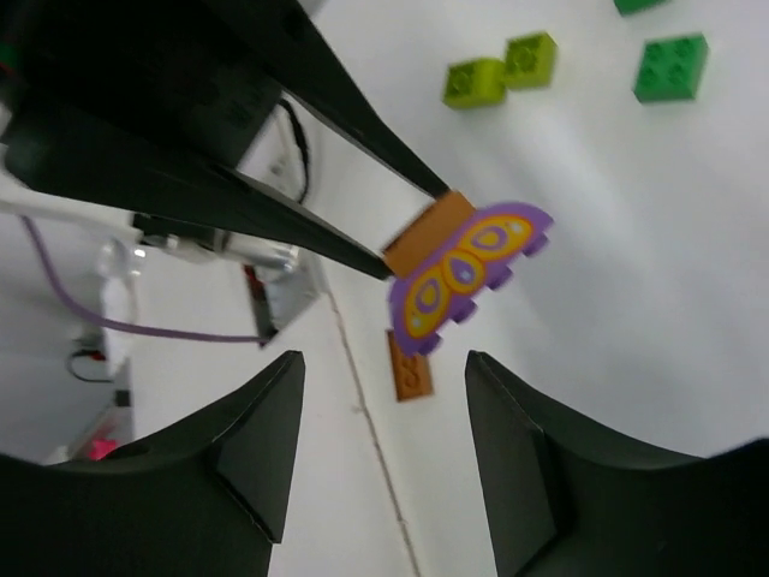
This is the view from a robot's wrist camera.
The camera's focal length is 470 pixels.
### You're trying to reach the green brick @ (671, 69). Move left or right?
Right.

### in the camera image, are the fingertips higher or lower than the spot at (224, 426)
Higher.

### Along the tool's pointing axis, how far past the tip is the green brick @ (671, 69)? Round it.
20 cm.

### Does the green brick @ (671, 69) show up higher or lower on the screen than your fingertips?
Higher.

